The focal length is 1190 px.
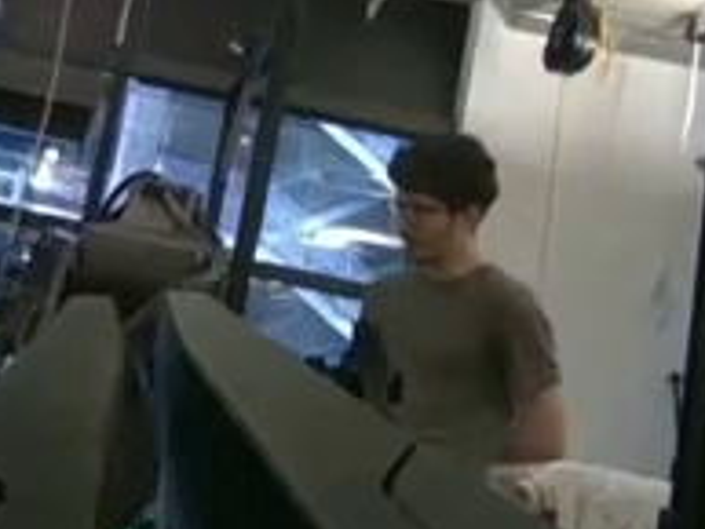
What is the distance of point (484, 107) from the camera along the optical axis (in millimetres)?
4577

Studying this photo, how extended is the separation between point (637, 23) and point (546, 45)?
42.5 centimetres

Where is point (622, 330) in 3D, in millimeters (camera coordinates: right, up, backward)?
(893, -212, -4534)

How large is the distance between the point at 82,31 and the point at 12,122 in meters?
0.46

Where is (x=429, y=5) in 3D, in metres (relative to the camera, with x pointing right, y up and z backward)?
(0.288, 1.032, -4.846)

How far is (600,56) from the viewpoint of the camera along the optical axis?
464.7 centimetres

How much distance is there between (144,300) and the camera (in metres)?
0.58

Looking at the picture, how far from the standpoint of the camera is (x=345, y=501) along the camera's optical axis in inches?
2.79

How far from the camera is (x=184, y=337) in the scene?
95 millimetres

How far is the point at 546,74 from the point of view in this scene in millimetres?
4620

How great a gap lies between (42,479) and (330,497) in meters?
0.02

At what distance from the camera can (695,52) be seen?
4669 mm

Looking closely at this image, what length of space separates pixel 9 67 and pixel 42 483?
183.81 inches

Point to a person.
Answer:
[447, 341]

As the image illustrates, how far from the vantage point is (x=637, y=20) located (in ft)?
15.19
